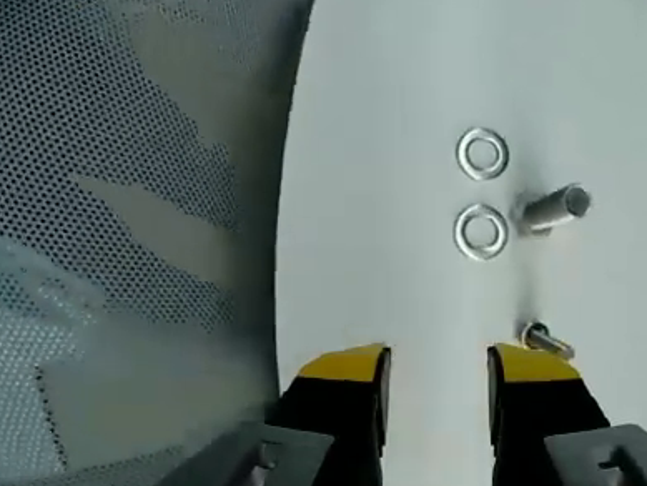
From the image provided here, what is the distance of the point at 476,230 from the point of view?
8.54 inches

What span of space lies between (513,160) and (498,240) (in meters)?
0.058

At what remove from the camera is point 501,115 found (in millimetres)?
214

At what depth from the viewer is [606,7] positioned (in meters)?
0.189

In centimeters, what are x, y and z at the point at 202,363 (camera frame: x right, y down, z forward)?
(-9.5, 9.1, 24.4)

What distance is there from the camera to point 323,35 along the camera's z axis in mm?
245

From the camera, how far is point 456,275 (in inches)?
8.66

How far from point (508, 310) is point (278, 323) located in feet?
0.522

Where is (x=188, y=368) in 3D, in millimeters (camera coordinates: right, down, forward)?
(-104, 93, 236)

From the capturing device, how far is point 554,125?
0.204m

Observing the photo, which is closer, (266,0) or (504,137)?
(504,137)

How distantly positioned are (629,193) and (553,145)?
0.253ft

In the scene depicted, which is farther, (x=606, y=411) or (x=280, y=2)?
(x=280, y=2)

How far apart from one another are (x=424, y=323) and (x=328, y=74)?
19.2 centimetres

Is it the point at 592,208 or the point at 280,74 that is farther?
the point at 280,74

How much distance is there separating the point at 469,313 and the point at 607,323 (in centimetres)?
11.2

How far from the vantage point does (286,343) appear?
0.804ft

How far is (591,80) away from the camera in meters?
0.196

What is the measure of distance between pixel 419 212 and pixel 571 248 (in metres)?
0.113

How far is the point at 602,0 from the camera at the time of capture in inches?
7.47

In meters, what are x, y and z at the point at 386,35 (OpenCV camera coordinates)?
(0.041, -0.158, 0.234)
